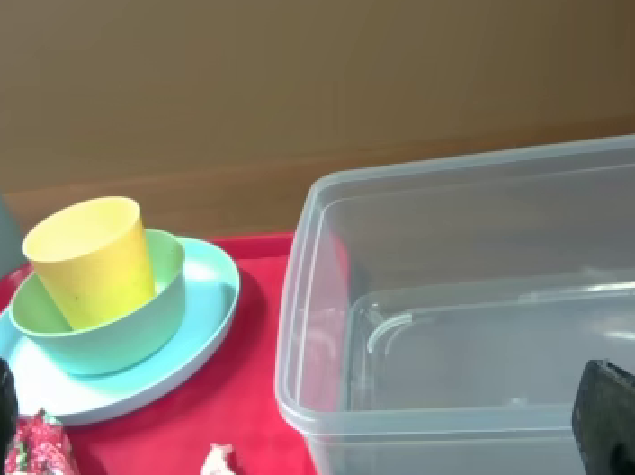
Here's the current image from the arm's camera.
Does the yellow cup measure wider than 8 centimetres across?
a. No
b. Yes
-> a.
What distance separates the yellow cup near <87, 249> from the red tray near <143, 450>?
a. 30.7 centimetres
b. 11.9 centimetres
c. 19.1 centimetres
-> b.
